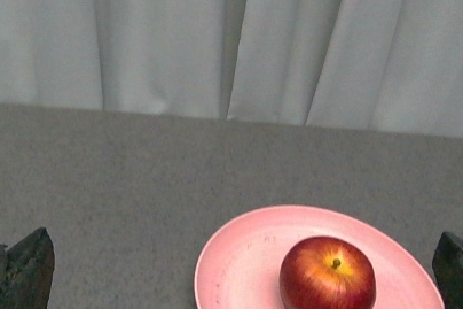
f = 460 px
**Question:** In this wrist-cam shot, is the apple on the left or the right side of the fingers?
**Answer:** right

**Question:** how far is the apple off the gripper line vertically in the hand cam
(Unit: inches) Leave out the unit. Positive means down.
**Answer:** 7.8

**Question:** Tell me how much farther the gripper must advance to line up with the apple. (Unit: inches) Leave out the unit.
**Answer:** 7.6

